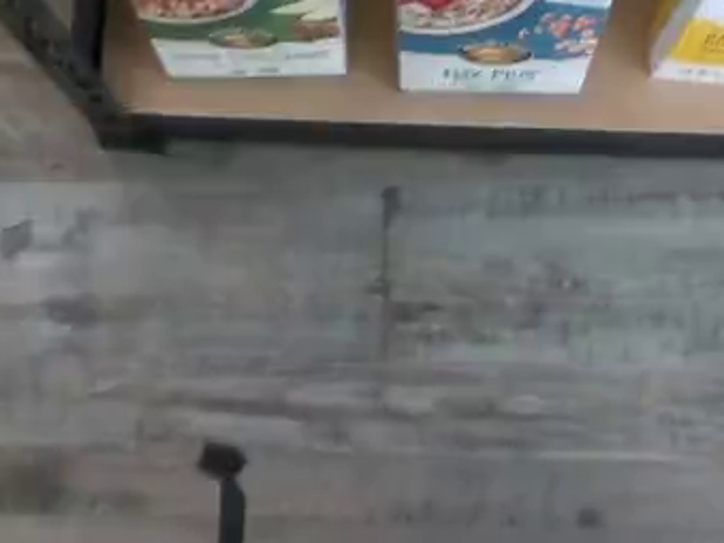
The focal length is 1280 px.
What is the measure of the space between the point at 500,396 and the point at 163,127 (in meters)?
0.314

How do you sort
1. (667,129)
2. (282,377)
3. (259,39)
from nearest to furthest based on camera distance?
(259,39), (667,129), (282,377)

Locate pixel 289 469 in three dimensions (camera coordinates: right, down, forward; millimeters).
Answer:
(-53, 144, 939)

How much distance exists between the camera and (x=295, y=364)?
3.119 feet

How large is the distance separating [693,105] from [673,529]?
300 millimetres

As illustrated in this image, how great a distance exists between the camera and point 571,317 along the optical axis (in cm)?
94.5

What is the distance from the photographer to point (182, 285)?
3.165 feet

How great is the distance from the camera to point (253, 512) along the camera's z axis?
3.071ft

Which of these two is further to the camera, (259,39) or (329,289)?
(329,289)

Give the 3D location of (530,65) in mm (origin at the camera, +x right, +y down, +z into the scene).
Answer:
(110, -134, 835)

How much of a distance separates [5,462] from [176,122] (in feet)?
0.917

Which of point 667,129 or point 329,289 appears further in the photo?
point 329,289

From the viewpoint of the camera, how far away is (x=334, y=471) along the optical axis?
937 millimetres

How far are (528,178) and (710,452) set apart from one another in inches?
9.43

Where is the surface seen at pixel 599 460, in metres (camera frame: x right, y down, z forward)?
(0.172, 0.137, 0.928)

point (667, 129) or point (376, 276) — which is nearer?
point (667, 129)

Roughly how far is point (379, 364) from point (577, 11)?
0.313m

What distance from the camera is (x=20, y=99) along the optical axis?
39.11 inches

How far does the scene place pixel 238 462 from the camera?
0.942 m

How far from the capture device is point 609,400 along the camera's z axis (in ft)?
3.063

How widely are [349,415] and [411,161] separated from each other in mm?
196

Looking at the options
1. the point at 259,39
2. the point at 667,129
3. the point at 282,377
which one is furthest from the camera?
the point at 282,377

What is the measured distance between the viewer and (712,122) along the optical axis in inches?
35.03
